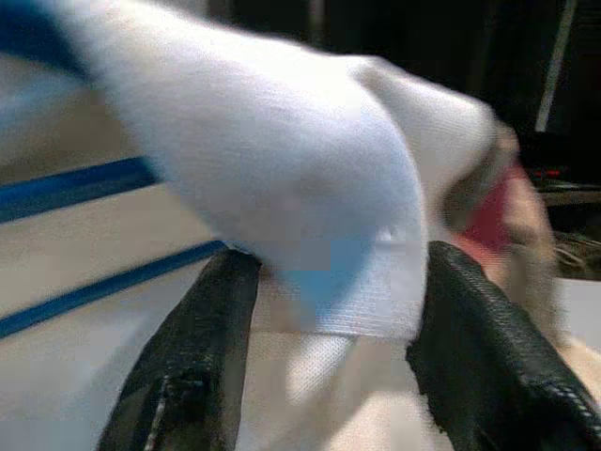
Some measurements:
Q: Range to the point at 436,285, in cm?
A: about 8.0 centimetres
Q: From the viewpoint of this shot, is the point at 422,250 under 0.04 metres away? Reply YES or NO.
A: NO
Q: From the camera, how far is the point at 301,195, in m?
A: about 0.074 metres
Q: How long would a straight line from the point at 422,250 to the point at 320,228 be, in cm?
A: about 2.3 centimetres
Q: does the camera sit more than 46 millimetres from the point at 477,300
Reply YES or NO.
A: YES
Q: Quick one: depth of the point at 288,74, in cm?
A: about 7.0 centimetres
